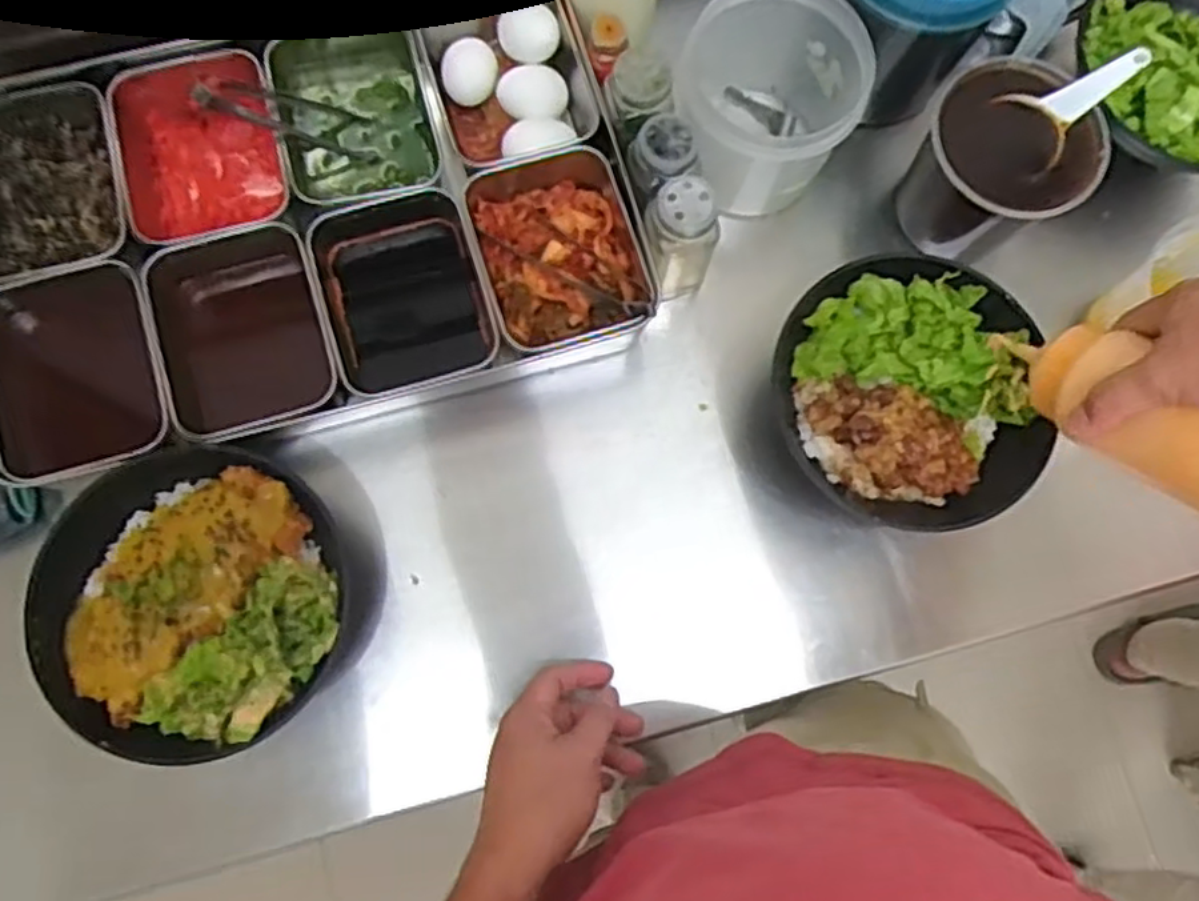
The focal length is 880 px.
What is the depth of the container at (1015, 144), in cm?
62.2
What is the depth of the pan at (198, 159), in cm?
62.1
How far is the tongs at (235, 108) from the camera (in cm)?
59.6
